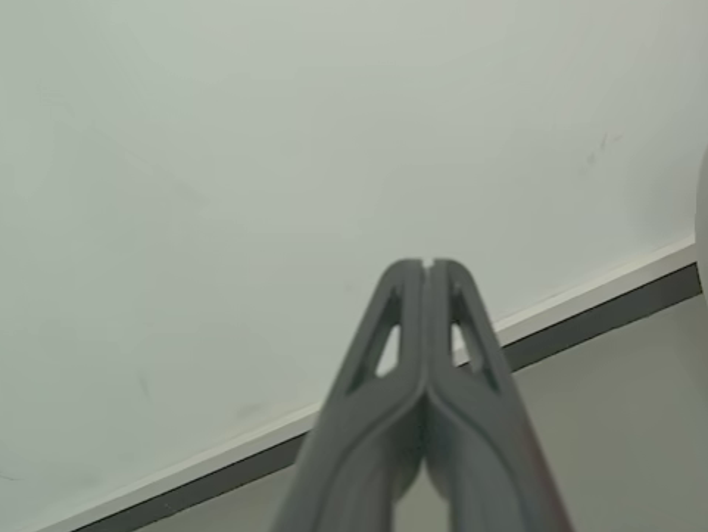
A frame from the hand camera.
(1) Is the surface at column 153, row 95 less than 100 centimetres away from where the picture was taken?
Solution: Yes.
